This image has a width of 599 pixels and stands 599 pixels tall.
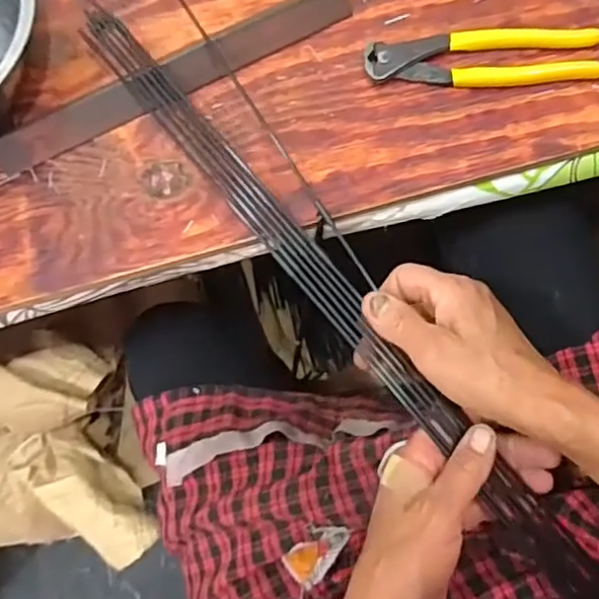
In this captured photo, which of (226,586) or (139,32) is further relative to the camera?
(226,586)

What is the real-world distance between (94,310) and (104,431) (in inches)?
7.37

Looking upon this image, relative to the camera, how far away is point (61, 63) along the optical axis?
475 millimetres

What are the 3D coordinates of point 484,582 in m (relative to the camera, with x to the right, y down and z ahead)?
(0.128, 0.188, 0.435)

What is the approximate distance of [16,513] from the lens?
3.154ft

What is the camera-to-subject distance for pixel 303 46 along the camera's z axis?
0.437m

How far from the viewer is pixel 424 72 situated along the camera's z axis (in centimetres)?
41.1

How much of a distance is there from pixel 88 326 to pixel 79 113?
45.8 cm

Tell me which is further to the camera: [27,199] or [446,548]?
[27,199]

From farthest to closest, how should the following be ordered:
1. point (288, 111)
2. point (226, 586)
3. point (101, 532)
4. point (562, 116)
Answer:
1. point (101, 532)
2. point (226, 586)
3. point (288, 111)
4. point (562, 116)

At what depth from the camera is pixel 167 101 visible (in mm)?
432

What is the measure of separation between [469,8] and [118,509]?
69.1 centimetres

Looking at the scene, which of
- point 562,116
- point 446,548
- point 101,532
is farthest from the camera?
point 101,532

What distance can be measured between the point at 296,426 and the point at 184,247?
191 mm

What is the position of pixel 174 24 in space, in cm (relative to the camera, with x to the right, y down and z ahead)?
(-9.3, -20.9, 46.4)

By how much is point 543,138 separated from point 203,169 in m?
0.233

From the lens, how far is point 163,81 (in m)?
0.433

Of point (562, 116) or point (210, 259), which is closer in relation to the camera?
point (562, 116)

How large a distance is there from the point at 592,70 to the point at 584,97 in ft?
0.066

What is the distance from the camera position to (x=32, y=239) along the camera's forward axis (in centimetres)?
45.3

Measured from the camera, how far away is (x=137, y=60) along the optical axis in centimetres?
43.9

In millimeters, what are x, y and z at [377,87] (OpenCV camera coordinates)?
(55, -151, 420)

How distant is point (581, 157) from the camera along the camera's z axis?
40.0 centimetres
